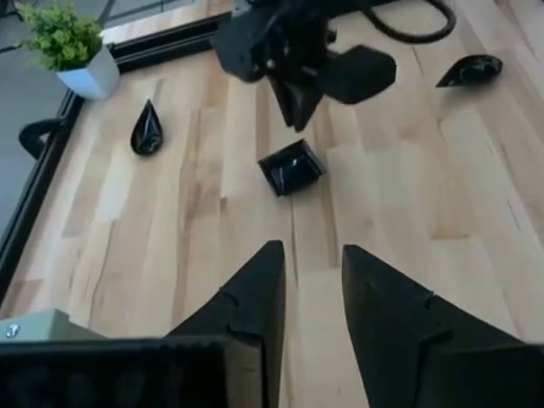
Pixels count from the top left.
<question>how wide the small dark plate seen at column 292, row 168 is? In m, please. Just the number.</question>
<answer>0.062</answer>
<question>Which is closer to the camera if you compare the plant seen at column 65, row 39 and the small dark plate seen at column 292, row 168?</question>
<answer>small dark plate</answer>
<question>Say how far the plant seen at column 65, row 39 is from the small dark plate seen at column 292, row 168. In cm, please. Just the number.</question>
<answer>40.1</answer>
